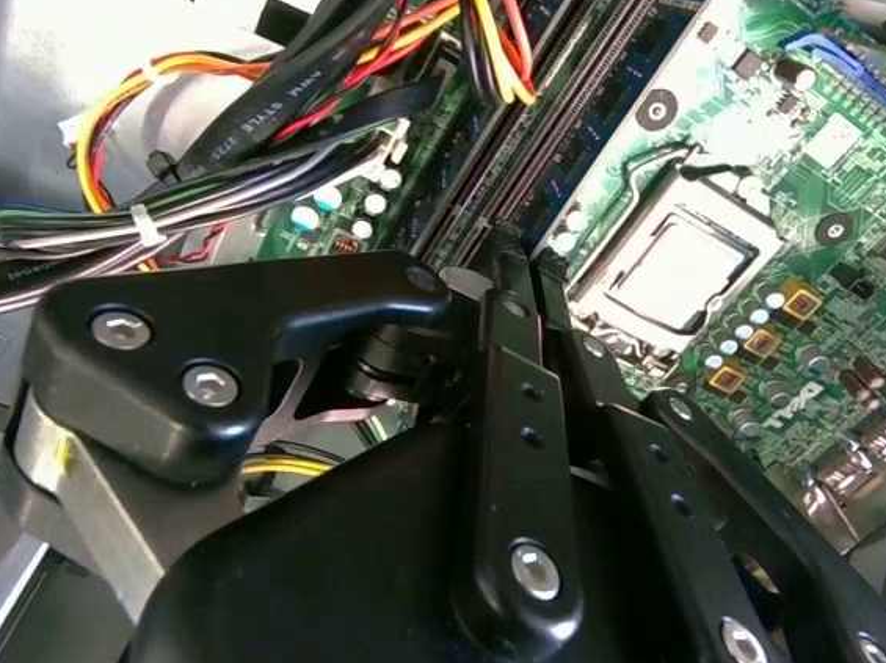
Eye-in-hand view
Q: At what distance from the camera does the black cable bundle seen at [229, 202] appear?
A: approx. 119mm
